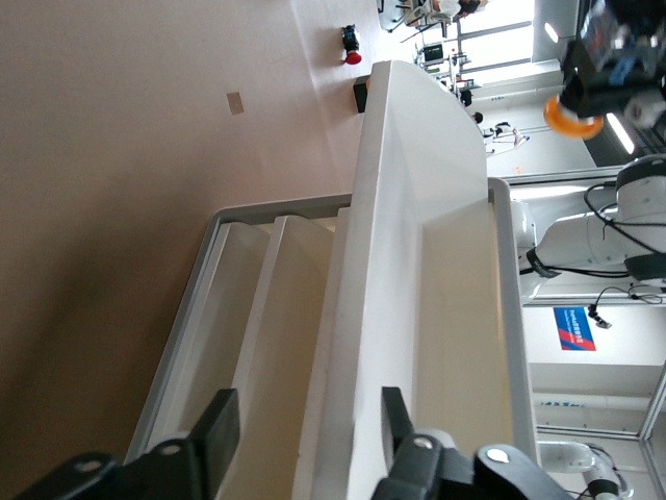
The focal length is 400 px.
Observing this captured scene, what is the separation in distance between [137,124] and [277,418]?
0.866ft

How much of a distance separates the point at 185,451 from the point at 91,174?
0.250 metres

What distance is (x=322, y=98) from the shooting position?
2.471 feet

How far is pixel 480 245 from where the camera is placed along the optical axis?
0.318 meters

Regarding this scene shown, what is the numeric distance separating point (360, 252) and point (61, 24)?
0.271m

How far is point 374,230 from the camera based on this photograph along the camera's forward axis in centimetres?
18.8

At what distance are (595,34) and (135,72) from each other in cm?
38.2

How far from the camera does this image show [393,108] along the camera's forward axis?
0.251 metres

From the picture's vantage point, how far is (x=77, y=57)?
0.285 m

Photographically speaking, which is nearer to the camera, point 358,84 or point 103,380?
point 103,380

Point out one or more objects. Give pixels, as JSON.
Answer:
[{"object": "yellow button", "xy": [571, 116]}]

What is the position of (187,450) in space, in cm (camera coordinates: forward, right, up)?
(11.3, -4.2, -5.5)

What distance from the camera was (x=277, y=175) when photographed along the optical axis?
22.04 inches

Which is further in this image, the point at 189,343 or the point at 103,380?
the point at 189,343

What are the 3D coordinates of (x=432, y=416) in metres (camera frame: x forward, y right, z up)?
(0.267, 0.064, -0.107)

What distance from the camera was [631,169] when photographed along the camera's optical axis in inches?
22.65

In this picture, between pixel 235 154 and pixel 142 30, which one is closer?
pixel 142 30

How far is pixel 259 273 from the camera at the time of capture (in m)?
0.389
